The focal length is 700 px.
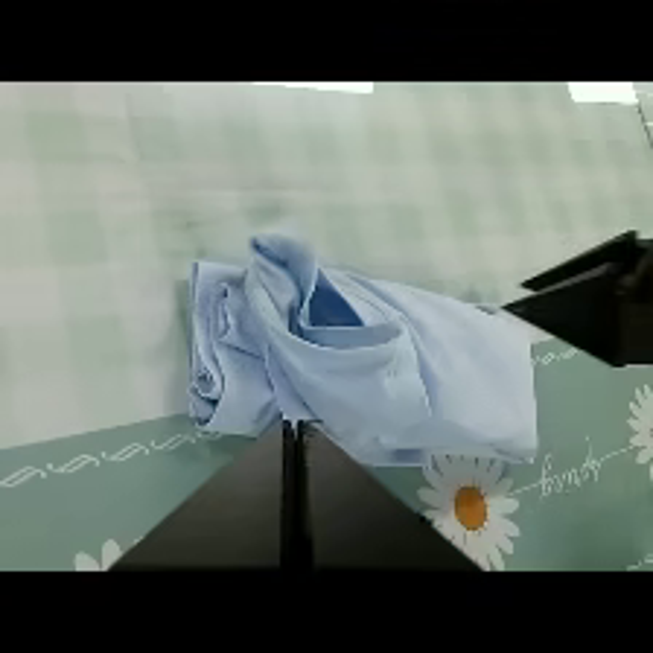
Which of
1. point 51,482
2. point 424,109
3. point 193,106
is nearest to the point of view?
point 51,482

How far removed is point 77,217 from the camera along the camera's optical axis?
19.41 inches

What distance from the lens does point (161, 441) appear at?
479 millimetres

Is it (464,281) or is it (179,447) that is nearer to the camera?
(179,447)

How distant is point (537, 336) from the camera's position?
28.07 inches

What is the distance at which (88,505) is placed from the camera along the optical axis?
443 millimetres

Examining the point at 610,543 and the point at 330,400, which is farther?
the point at 610,543

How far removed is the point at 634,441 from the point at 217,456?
0.487 meters

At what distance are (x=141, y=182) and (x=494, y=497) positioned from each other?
1.311ft

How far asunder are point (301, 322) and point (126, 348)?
12.3cm

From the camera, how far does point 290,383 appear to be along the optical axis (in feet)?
1.639

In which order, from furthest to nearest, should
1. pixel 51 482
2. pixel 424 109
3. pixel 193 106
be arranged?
pixel 424 109 → pixel 193 106 → pixel 51 482

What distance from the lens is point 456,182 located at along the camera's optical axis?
27.99 inches

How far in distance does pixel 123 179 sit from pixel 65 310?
4.49 inches

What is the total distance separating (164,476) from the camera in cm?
47.3

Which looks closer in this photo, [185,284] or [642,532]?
[185,284]

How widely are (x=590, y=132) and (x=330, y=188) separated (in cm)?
42.6

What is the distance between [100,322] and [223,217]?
0.446 ft

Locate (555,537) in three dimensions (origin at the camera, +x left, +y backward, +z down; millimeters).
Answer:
(-233, -650, 186)

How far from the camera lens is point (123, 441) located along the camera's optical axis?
46.6 centimetres

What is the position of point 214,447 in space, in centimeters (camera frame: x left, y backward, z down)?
(6.4, -49.8, 7.8)

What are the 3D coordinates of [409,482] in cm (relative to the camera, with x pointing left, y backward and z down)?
(-8.6, -57.4, 11.9)

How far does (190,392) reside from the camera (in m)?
0.494
